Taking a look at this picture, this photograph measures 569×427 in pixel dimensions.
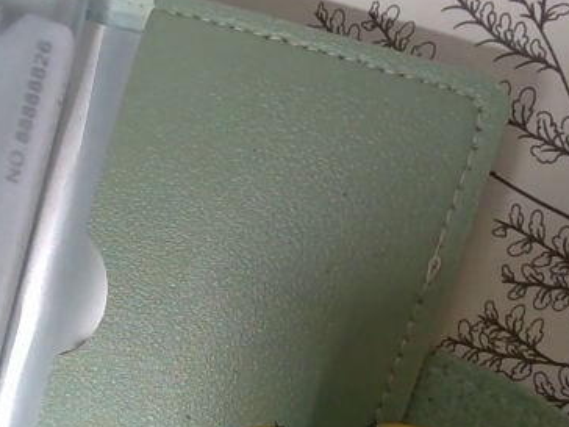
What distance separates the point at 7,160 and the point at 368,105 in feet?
0.216

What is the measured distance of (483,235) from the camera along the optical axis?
0.092m

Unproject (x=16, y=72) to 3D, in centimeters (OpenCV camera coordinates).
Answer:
(-4.7, -2.5, 11.1)

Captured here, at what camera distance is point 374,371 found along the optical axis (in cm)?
9.4

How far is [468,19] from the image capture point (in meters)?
0.091

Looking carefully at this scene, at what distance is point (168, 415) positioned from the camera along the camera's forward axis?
0.104m

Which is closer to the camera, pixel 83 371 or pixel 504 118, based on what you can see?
pixel 504 118

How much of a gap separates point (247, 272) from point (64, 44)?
51 millimetres

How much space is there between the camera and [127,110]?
0.105m

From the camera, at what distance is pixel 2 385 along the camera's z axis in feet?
0.380

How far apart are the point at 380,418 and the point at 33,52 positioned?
3.37 inches

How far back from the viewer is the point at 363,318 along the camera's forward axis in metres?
0.093

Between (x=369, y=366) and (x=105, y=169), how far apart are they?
0.055 metres

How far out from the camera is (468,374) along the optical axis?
0.092m

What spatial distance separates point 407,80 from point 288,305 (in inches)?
1.54

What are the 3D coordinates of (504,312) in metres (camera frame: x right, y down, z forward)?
(0.034, 0.015, 0.091)

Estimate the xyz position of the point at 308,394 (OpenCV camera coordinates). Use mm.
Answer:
(4, 29, 96)

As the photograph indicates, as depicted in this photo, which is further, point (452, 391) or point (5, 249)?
point (5, 249)

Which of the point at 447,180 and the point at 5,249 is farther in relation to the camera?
the point at 5,249

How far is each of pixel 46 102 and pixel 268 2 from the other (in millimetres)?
43

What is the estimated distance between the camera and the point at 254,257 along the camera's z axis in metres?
0.098
